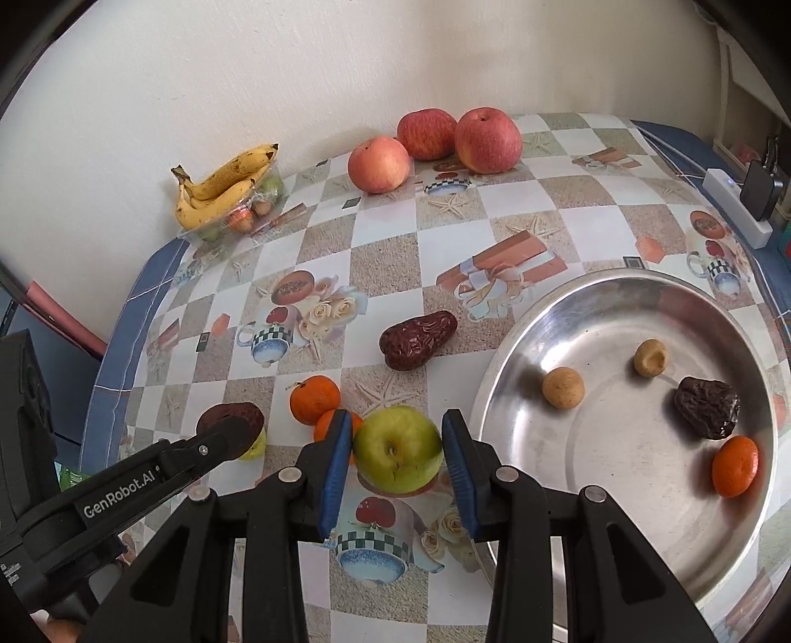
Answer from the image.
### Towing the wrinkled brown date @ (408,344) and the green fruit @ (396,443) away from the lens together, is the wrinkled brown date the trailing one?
No.

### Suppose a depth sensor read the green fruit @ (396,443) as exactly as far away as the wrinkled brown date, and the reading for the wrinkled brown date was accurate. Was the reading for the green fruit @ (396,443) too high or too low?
Too high.

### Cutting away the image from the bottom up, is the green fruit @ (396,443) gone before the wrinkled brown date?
Yes.

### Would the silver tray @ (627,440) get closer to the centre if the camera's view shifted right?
Yes.

